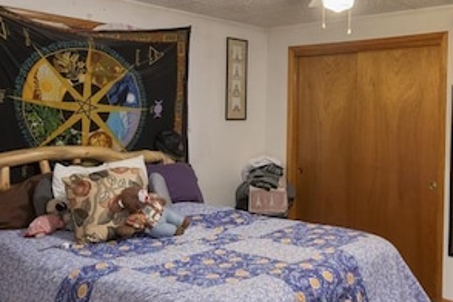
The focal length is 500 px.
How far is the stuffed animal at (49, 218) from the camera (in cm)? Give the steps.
Opposite edges: (63, 202), (32, 237)
True span: about 26.2 cm
Span in the image = sqrt((63 - 32)^2 + (237 - 202)^2) = 47 px
Distance from the camera = focal length * true span / span in the image = 500 * 26.2 / 47 = 278.7 cm
